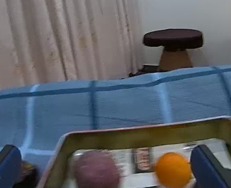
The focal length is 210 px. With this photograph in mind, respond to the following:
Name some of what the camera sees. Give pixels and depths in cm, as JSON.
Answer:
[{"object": "purple fruit", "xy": [97, 173], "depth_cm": 17.4}]

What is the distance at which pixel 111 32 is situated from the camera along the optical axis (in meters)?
2.048

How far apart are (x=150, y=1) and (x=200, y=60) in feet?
3.084

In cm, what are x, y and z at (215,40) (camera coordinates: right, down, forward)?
(117.8, -61.6, 219.0)

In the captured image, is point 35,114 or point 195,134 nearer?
point 195,134

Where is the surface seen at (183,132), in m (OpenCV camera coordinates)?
(0.080, 0.045, 0.236)

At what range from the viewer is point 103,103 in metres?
0.313

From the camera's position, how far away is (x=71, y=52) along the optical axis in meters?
1.526

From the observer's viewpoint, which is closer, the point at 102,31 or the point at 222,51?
the point at 102,31

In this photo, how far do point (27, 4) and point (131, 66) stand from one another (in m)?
1.495

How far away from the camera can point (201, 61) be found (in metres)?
2.380

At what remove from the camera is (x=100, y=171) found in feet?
0.577

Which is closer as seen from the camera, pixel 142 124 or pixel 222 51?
pixel 142 124

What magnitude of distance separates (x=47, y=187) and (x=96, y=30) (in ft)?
5.860

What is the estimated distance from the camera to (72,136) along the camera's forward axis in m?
0.237

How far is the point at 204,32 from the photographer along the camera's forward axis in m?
2.222

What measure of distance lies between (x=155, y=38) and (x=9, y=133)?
179.8 cm

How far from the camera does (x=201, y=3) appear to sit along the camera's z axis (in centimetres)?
207.9
